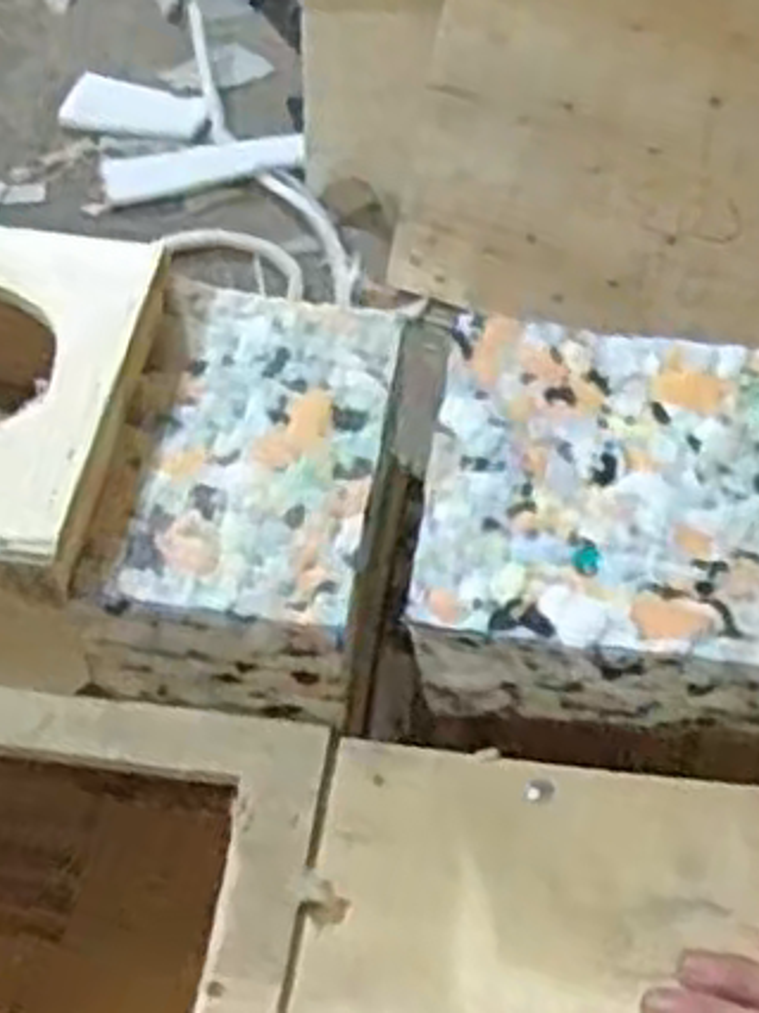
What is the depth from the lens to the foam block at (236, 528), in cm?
59.4
